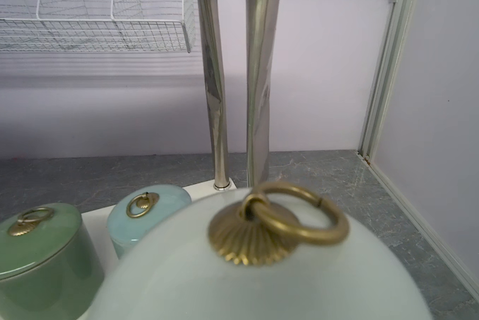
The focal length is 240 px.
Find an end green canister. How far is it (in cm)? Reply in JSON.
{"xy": [31, 265], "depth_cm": 19.3}
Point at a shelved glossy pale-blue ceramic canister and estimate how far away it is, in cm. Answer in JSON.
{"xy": [152, 203], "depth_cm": 23.7}
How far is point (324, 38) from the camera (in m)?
0.55
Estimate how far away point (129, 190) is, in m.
0.51
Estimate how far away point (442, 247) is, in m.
0.41
